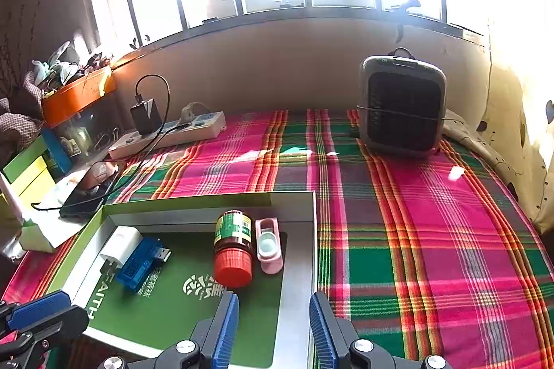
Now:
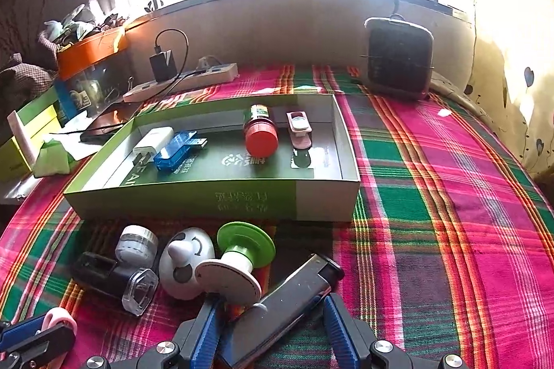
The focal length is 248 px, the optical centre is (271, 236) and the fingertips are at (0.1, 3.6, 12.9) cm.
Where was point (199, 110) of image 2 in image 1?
[166, 205]
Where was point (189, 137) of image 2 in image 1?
[153, 247]
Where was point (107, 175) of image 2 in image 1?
[80, 277]
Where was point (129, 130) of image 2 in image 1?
[99, 222]
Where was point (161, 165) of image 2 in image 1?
[124, 284]
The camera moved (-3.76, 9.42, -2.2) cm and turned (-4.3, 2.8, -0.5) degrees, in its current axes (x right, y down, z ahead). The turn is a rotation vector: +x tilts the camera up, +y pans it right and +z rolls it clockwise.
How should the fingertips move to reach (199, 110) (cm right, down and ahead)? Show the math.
In image 1: (166, 205)
Lens distortion: too large to triangulate
Depth ~ 24.4 cm
Right of the camera ~ -8.1 cm
Down from the camera ~ -14.2 cm
Offset = (right, down, depth) - fingertips = (-8.1, -14.2, 24.4) - (0.1, 3.6, 12.9) = (-8.2, -17.8, 11.5) cm
Is that point where the fingertips would close? no
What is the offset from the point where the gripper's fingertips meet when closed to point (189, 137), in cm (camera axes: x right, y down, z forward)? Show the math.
In image 1: (153, 247)
Lens distortion: too large to triangulate
Depth ~ 22.4 cm
Right of the camera ~ -8.2 cm
Down from the camera ~ -9.9 cm
Offset = (right, down, depth) - fingertips = (-8.2, -9.9, 22.4) - (0.1, 3.6, 12.9) = (-8.3, -13.5, 9.5) cm
Is that point where the fingertips would close? no
